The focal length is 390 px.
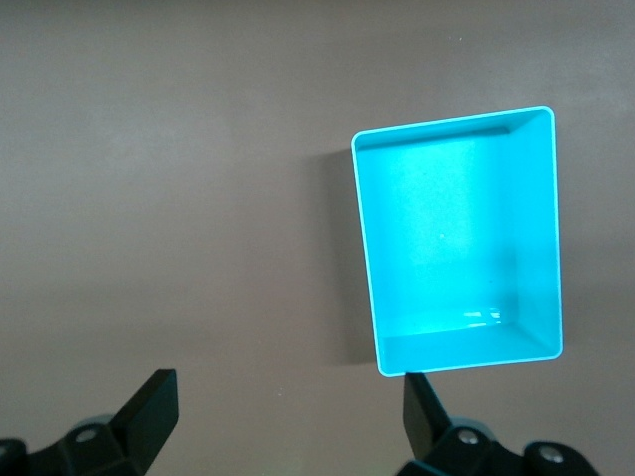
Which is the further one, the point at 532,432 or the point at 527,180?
the point at 532,432

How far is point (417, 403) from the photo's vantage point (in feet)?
0.417

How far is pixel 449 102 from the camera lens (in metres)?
0.553

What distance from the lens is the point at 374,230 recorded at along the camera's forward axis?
585mm

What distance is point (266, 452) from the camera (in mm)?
652

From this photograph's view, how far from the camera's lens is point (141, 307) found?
623 mm

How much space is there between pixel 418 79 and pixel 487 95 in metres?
0.101

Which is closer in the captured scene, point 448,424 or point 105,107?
point 448,424

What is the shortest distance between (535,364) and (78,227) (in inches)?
29.72

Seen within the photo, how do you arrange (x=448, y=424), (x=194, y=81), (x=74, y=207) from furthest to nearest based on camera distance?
(x=74, y=207)
(x=194, y=81)
(x=448, y=424)

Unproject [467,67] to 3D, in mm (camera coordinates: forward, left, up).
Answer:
(545, -213, 242)

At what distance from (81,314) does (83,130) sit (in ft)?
0.963

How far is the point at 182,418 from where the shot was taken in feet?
2.130

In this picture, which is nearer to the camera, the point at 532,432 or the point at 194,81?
the point at 194,81

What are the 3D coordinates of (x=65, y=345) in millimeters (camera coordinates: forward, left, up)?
(640, 419, -179)

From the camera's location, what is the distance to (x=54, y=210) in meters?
0.606

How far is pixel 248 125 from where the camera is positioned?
57.2 centimetres

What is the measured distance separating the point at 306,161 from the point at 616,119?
44.8 cm

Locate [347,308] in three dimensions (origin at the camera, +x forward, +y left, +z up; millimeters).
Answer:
(607, -47, -111)

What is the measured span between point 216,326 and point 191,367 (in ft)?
0.279

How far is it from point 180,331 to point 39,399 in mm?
283

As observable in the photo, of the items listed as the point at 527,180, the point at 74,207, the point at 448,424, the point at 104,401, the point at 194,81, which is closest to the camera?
the point at 448,424

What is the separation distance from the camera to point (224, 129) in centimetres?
57.4
